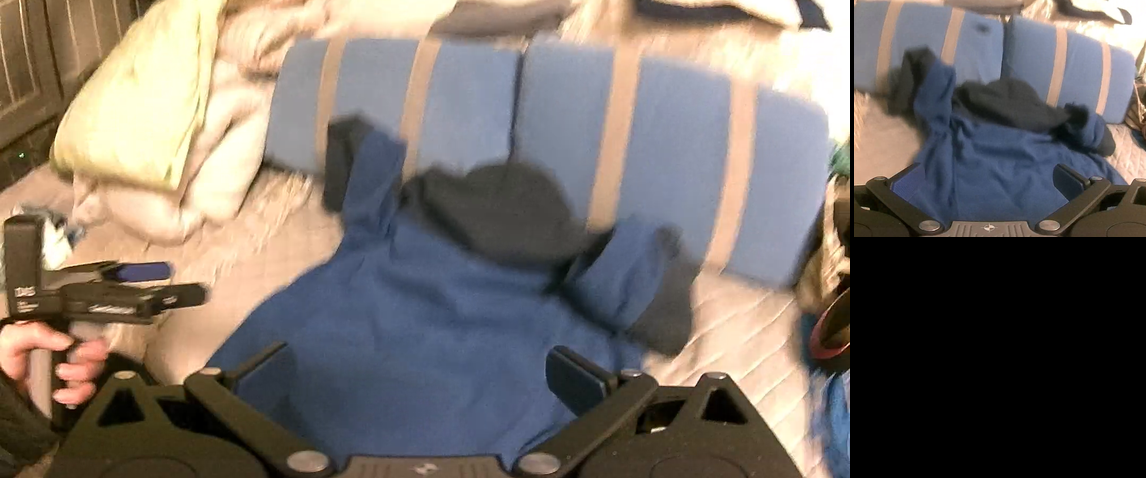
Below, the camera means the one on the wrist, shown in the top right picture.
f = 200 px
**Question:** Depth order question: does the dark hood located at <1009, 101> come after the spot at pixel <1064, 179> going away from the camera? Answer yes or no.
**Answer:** Yes.

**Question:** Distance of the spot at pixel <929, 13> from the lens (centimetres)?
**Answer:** 54.2 cm, roughly.

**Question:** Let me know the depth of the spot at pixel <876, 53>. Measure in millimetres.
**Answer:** It's roughly 502 mm from the lens.

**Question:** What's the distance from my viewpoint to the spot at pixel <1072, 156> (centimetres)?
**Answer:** The spot at pixel <1072, 156> sits about 50.2 cm away.

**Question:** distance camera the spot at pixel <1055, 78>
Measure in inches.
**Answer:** About 26.2 in from the camera.

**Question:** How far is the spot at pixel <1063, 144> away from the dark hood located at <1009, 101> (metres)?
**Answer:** 0.200 m or so.

